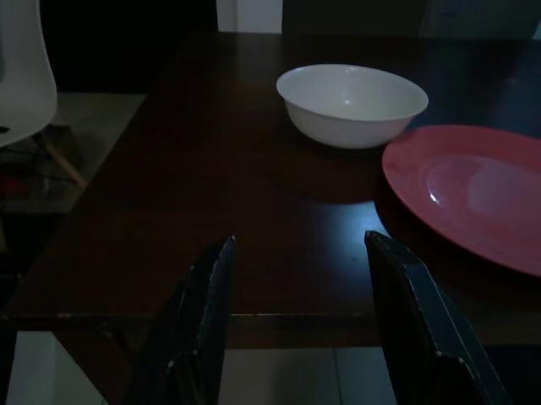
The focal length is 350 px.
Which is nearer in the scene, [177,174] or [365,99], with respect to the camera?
[177,174]

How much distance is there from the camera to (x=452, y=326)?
0.07 metres

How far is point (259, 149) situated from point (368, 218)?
13.9 centimetres

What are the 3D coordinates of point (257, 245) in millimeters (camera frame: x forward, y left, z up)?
(251, 11, -34)

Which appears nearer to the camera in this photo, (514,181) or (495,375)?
(495,375)

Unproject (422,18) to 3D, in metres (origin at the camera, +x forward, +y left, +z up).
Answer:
(1.081, -0.467, 0.564)

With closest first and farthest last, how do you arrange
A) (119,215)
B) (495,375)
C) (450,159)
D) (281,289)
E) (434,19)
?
1. (495,375)
2. (281,289)
3. (119,215)
4. (450,159)
5. (434,19)

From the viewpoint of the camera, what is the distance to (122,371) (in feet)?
0.87

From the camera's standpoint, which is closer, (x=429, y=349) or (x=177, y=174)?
(x=429, y=349)

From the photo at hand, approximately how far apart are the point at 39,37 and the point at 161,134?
0.82 m

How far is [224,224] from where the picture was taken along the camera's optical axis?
268 millimetres

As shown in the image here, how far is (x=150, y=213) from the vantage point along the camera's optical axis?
0.910ft

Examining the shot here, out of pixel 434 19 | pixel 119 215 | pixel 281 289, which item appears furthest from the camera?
pixel 434 19

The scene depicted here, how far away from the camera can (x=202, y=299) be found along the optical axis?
0.250 feet

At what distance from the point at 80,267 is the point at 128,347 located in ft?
0.21

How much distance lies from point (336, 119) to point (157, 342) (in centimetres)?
27.2

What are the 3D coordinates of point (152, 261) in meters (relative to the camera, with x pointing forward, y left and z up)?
(0.238, 0.082, -0.043)

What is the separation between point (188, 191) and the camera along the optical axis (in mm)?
301

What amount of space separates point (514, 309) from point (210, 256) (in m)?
0.21

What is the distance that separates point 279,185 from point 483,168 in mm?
199

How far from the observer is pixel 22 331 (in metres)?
0.21

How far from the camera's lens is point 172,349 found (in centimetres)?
6.5

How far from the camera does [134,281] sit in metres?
0.23
